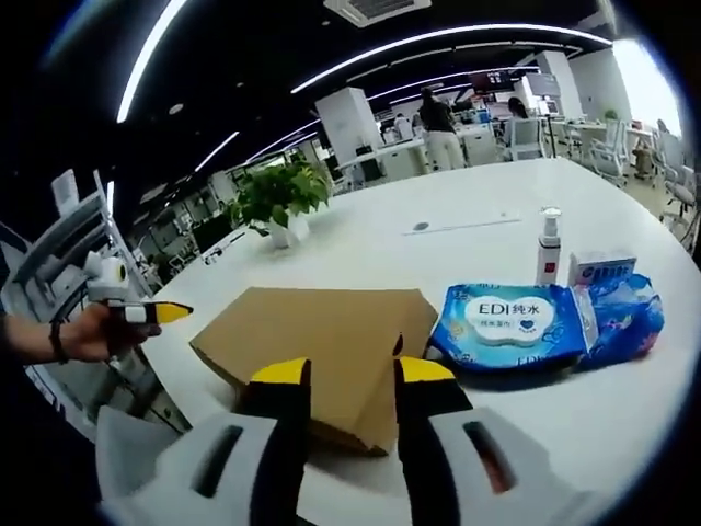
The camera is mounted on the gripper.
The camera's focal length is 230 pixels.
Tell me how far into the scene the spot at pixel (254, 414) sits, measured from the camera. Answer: 6.1 cm or so.
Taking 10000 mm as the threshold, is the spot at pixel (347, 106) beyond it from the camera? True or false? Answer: false
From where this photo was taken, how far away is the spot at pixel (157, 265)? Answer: Maybe 375.2 cm.
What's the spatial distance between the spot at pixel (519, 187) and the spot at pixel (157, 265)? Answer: I get 577.9 cm.
